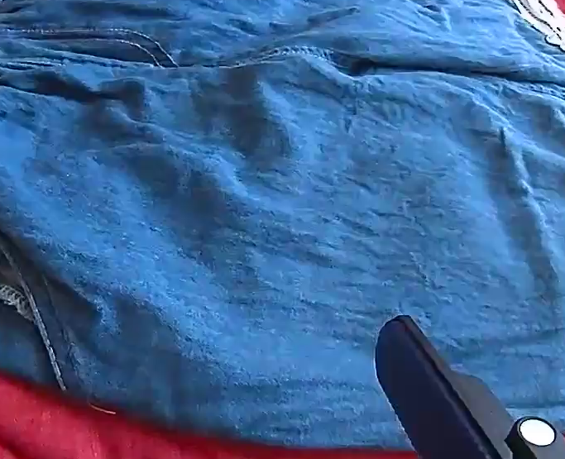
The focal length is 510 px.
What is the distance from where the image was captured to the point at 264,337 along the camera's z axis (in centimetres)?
17.5

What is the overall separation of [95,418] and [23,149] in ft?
0.342

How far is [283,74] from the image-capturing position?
0.748ft

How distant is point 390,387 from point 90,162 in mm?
136

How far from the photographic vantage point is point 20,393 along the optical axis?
14.7 cm

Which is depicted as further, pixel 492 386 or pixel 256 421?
pixel 492 386

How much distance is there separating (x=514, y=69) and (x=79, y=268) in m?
0.282

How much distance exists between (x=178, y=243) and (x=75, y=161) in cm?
5.0

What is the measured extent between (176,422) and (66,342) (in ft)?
0.143

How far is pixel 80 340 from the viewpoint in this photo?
0.487 ft

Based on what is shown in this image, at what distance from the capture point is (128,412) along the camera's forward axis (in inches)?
5.96

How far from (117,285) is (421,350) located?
0.096 meters

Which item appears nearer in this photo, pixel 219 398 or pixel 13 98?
pixel 219 398

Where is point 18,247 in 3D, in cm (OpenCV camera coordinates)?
(-8.4, 0.7, 14.8)

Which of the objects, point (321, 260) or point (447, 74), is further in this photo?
point (447, 74)

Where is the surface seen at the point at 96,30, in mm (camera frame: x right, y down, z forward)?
(-88, -97, 223)

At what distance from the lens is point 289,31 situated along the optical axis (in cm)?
26.2

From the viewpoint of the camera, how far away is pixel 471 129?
260 mm

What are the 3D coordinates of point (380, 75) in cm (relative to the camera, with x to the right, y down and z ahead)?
(5.3, -7.7, 25.3)

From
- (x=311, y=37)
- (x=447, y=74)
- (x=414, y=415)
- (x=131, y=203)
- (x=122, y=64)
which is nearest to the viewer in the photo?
(x=414, y=415)

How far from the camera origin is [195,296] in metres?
0.171

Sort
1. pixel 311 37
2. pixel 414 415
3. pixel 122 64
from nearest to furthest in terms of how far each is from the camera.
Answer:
1. pixel 414 415
2. pixel 122 64
3. pixel 311 37

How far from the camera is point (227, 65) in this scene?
0.236 metres
